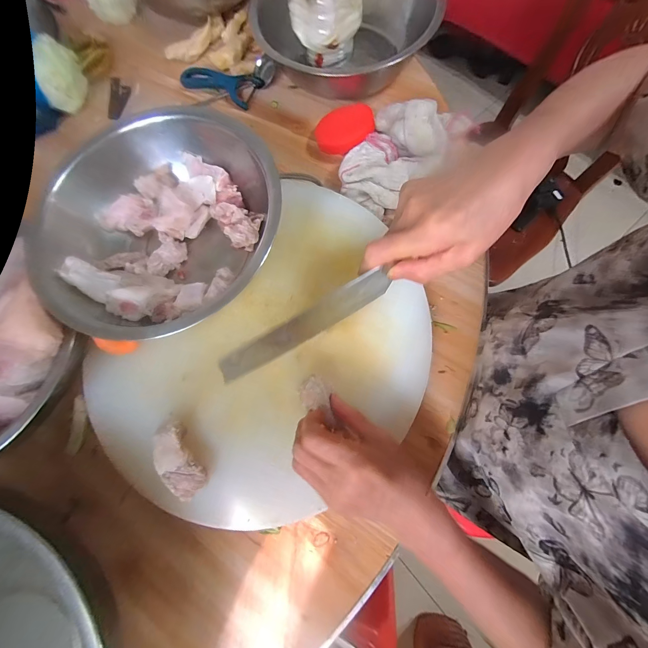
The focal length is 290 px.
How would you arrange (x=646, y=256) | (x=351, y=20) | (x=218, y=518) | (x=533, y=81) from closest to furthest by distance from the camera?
(x=646, y=256), (x=218, y=518), (x=351, y=20), (x=533, y=81)

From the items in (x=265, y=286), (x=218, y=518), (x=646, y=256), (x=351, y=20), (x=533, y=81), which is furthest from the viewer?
(x=533, y=81)

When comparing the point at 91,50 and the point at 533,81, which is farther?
the point at 533,81

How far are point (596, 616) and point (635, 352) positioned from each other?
175 mm

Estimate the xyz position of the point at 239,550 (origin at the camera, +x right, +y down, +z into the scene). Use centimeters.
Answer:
(-9.3, 24.9, 31.7)

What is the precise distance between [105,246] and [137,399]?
20.9 centimetres

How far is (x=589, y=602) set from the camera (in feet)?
0.648

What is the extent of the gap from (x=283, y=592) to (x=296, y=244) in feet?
1.294

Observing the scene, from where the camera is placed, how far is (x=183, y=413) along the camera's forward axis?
328 millimetres

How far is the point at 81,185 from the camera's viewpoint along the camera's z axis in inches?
13.83

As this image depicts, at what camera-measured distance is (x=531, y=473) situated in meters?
0.219

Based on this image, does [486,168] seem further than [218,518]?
No

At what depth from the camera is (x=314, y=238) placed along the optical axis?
1.215 ft

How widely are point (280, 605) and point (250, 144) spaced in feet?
1.655

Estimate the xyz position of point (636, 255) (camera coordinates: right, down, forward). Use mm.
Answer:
(223, -49, 206)

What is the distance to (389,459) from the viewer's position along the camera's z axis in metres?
0.257

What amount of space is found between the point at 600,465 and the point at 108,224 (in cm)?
53.4

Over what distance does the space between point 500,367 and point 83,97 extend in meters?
0.750

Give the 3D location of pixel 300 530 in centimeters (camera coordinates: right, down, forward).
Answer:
(-2.6, 22.8, 32.0)

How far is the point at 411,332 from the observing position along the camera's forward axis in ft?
1.113

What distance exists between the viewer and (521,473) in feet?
0.743

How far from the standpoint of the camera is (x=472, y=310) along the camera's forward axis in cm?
37.0

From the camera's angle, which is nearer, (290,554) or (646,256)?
(646,256)
